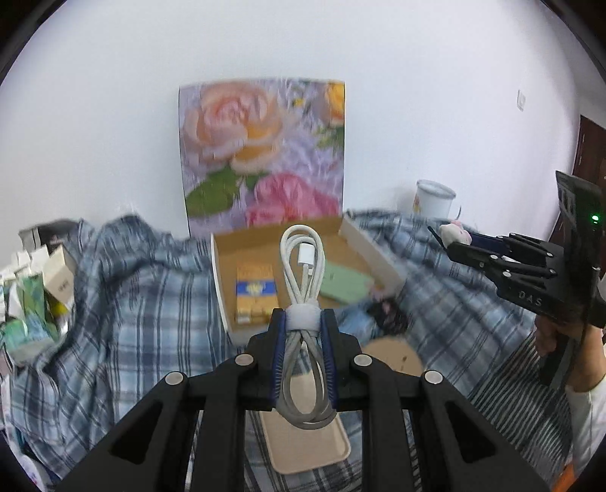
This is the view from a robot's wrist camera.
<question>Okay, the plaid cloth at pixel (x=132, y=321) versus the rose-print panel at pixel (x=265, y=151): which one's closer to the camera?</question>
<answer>plaid cloth</answer>
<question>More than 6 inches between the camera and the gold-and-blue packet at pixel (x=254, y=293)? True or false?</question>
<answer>True.</answer>
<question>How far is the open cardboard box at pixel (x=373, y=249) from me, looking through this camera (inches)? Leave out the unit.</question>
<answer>14.1</answer>
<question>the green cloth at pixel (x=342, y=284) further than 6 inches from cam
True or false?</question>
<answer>True.</answer>
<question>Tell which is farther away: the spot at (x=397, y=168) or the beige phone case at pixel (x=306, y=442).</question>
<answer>spot at (x=397, y=168)</answer>
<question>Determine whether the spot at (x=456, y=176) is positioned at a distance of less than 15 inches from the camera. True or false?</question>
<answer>False.</answer>
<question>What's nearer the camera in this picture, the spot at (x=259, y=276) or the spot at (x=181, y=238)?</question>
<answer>spot at (x=259, y=276)</answer>
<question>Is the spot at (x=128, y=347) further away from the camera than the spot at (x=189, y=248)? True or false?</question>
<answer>False.</answer>
